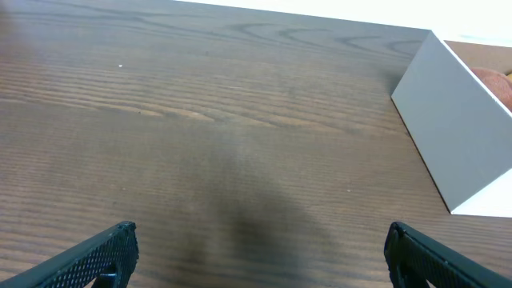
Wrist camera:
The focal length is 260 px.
(1) To grab the brown plush toy at pixel [497, 81], do I steer left or right?
Solution: right
(2) How far ahead, along the approach direction, is the brown plush toy at pixel [497, 81] from the gripper fingers, in cm? Roughly is fine.
Solution: approx. 18 centimetres
